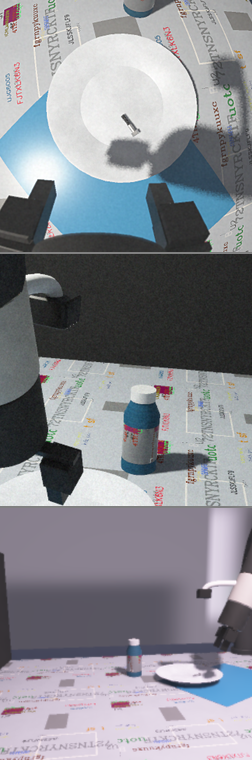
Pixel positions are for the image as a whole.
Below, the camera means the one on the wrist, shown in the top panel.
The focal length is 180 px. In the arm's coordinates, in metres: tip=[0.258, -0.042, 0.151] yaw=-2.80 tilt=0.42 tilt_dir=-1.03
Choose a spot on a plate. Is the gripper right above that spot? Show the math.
Plate: at (114, 92)
Where the gripper would land: (107, 169)
Gap right in the picture ≈ 0.005 m
Gap up in the picture ≈ 0.089 m
Picture right, in the arm's axes = (cos(yaw), sin(yaw)) = (cos(-2.80), sin(-2.80)) = (-0.942, -0.335)
Picture up, in the arm's axes = (-sin(yaw), cos(yaw)) = (0.335, -0.942)
Move = gap right · picture right + gap up · picture up = 0.005 · (-0.942, -0.335) + 0.089 · (0.335, -0.942) = (0.025, -0.086) m
Target = tip + move = (0.258, -0.042) + (0.025, -0.086) = (0.283, -0.128) m
Length of the move = √(0.025² + (-0.086)²) = 0.090 m
Lined up (within 0.02 m)? 0.090 ≥ 0.02, so no
